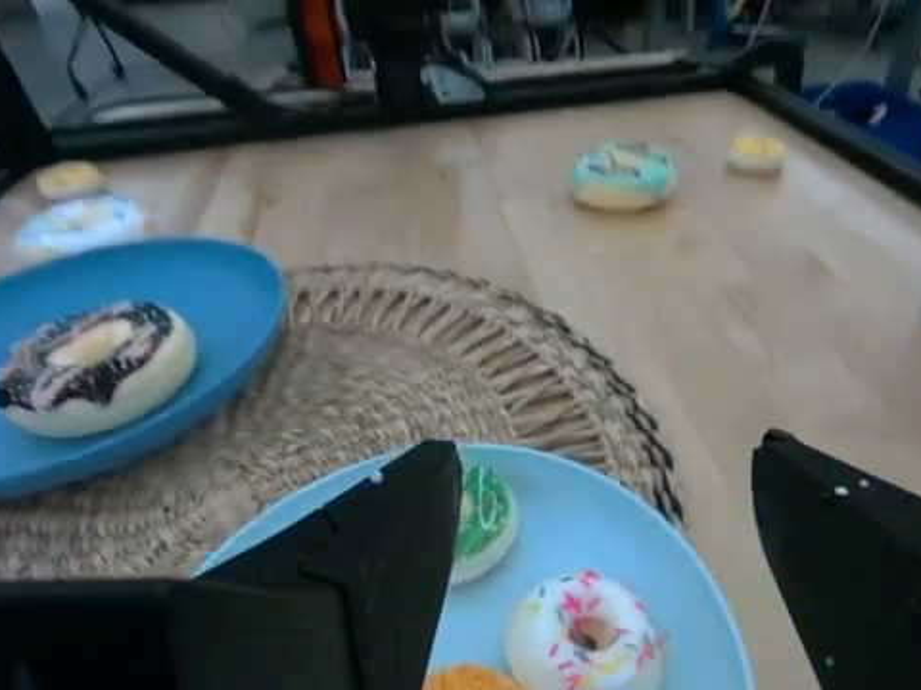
Quick one: in the hand's frame, is the white pink-sprinkled donut located at (584, 641) up or down from the tool line, and how far? In inches, please. down by 3.6 in
is the blue plate located at (204, 276) left of the jaws
Return a boolean. true
The teal donut located at (622, 181) — how much sideways and how much up or down to line up? In inches, please. right by 1.7 in / up by 0.5 in
what's the forward distance to the teal donut located at (622, 181) from the fingertips along the approach axis
In inches, please. 14.8 in
How far away does the blue plate located at (204, 276) sit from the point where this was shot? In inches, please. 14.5 in
Along the approach vector, what's the offset from the TCP to the white pink-sprinkled donut located at (584, 641)? In inches, please. 1.9 in
